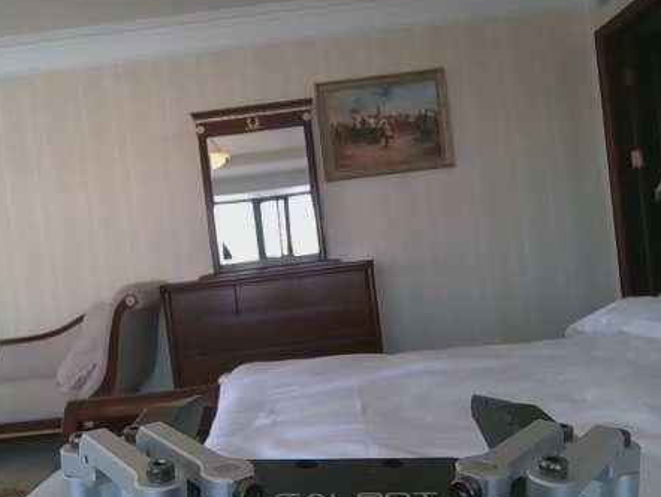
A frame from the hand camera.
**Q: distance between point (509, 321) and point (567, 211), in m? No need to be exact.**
About 0.77 m

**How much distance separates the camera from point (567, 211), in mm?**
About 3753 mm

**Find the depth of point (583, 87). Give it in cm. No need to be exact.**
About 378 cm

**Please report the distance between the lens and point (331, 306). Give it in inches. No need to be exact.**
About 126 in

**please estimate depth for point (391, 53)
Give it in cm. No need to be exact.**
About 373 cm

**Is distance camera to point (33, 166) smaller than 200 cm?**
No

